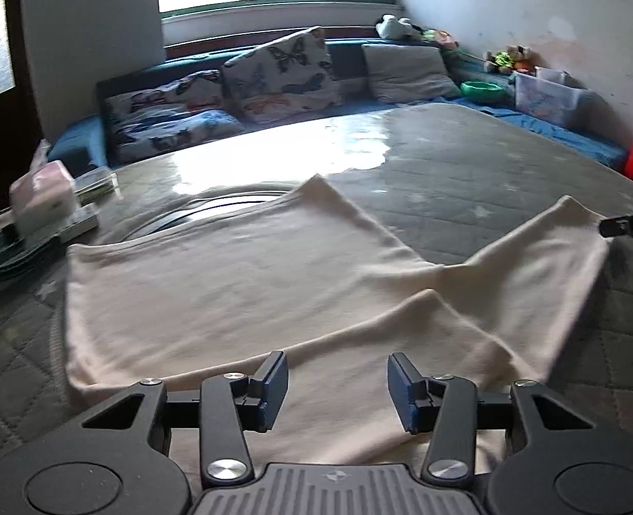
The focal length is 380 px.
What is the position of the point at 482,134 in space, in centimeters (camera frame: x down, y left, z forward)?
(-21.4, -28.3, 58.1)

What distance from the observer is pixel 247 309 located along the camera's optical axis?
260mm

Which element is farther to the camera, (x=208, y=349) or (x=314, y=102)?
(x=314, y=102)

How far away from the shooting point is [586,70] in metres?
1.571

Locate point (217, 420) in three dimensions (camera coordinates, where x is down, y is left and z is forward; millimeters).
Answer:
(36, 23, 77)

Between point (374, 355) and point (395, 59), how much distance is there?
7.781 feet

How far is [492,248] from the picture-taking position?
11.45 inches

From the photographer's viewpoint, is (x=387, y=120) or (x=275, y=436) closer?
(x=275, y=436)

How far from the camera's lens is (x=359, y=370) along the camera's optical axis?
0.210 meters

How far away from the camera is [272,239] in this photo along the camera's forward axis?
13.12 inches

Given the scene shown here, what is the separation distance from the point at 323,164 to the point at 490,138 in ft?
1.002

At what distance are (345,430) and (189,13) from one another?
2.908 m

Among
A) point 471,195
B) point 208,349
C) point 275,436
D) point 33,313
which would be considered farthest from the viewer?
point 471,195

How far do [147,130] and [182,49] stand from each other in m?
0.768

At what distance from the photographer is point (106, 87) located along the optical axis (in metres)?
1.620

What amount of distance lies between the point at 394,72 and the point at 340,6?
99.2 cm

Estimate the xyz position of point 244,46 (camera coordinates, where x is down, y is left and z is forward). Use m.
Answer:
(-1.348, 0.473, 2.114)

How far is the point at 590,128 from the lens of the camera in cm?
169.4

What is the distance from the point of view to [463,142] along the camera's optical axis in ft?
1.785

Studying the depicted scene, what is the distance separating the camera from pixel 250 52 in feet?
5.901

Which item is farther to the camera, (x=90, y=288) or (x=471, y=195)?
(x=471, y=195)

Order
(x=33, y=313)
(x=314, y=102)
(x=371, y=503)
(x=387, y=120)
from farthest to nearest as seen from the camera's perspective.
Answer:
(x=314, y=102), (x=387, y=120), (x=33, y=313), (x=371, y=503)

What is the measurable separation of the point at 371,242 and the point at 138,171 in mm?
379
